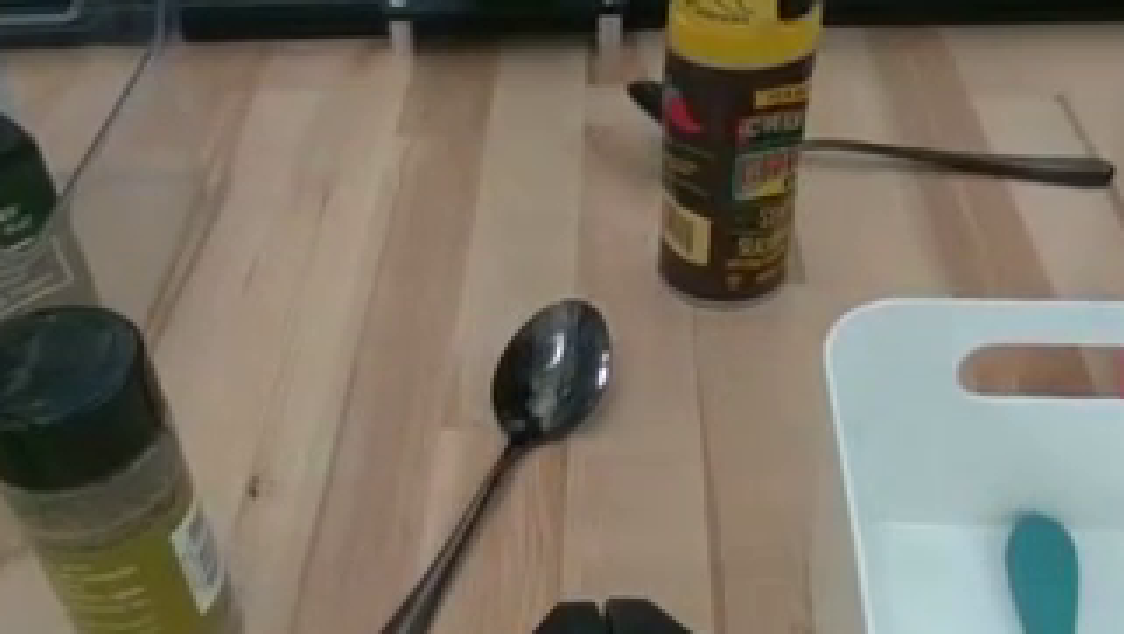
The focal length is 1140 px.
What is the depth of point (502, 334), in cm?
42.1
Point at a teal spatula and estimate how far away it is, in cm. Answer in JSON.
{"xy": [1045, 558], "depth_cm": 32.5}
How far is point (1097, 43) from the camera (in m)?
0.555
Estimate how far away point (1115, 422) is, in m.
0.312
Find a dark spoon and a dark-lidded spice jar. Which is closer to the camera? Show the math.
Dark spoon: at (1052, 169), depth ≈ 47.5 cm
Dark-lidded spice jar: at (57, 394), depth ≈ 25.1 cm
Comparison: 25.1 < 47.5
Answer: dark-lidded spice jar
